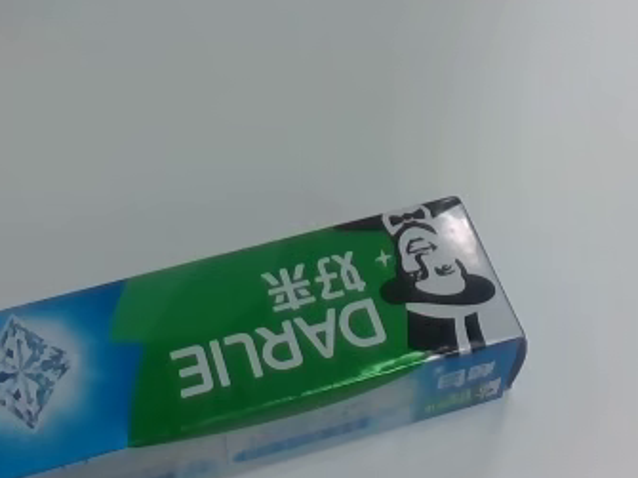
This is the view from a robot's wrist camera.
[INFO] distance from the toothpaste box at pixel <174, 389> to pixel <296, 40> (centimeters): 18.9
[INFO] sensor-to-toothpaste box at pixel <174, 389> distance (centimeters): 31.8
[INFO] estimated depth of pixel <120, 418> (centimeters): 31.3
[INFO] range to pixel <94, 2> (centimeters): 46.9
